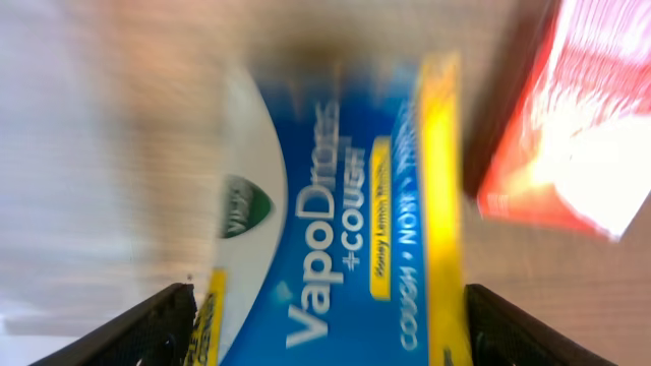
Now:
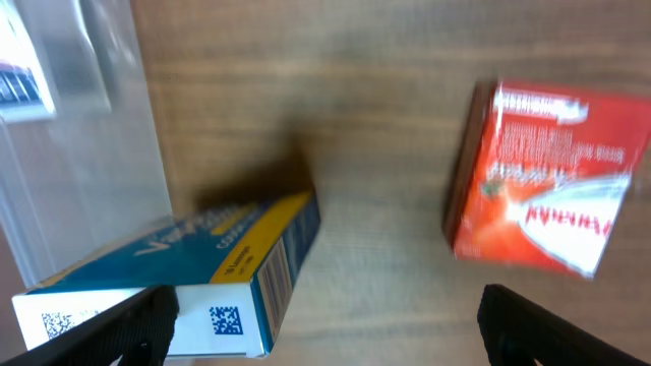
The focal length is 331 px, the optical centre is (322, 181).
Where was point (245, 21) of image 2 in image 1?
out of view
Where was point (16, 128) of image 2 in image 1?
out of view
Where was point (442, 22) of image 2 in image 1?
out of view
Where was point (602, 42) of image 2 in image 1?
out of view
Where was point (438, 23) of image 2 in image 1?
out of view
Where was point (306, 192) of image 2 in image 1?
hidden
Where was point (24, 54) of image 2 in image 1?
out of view
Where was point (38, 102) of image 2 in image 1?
out of view
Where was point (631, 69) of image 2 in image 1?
out of view
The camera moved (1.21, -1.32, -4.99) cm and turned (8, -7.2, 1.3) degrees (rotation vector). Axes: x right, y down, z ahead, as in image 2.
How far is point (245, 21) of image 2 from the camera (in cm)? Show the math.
Same point in image 1: out of view, so can't triangulate
Estimated depth ≈ 17.3 cm
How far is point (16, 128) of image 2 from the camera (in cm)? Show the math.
Same point in image 1: out of view, so can't triangulate
Estimated depth ≈ 20.5 cm
